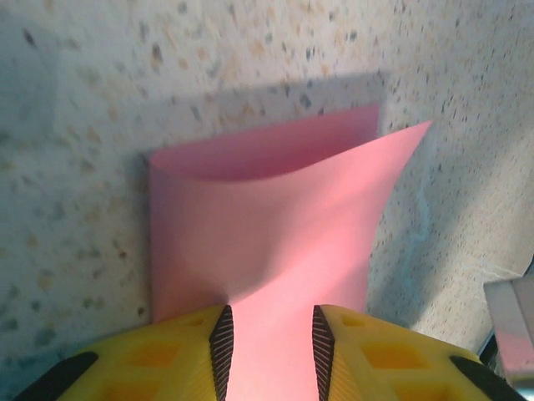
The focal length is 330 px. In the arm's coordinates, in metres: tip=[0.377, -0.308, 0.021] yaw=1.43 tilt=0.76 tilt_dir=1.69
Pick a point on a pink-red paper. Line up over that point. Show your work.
Pink-red paper: at (265, 213)
Spot straight below the gripper: (253, 306)
Gap right in the image ≈ 0.003 m
Gap up in the image ≈ 0.031 m
Image right, in the arm's axes = (cos(yaw), sin(yaw)) = (cos(1.43), sin(1.43)) = (0.140, 0.990)
Image up, in the arm's axes = (-sin(yaw), cos(yaw)) = (-0.990, 0.140)
Move = gap right · image right + gap up · image up = 0.003 · (0.140, 0.990) + 0.031 · (-0.990, 0.140) = (-0.030, 0.007) m
New position = tip + move = (0.377, -0.308) + (-0.030, 0.007) = (0.347, -0.301) m
Distance to move = √((-0.030)² + 0.007²) = 0.031 m
Lined up to begin with (within 0.02 m)? 0.031 ≥ 0.02, so no
